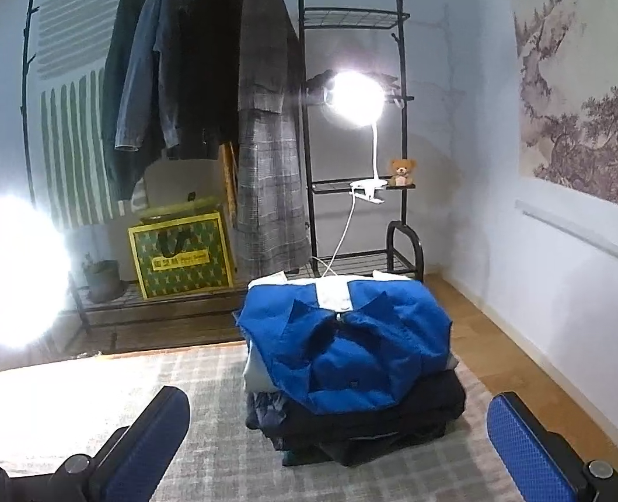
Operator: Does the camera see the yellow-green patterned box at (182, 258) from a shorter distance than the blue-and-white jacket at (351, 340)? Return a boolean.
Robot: False
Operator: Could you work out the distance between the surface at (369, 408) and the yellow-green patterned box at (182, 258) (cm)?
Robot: 94.4 cm.
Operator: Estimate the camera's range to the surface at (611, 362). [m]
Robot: 0.690 m.
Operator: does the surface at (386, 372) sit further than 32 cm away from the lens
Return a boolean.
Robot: True
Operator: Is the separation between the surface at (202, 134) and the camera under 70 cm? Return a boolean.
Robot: False
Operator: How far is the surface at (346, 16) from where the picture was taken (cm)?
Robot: 112.7 cm.
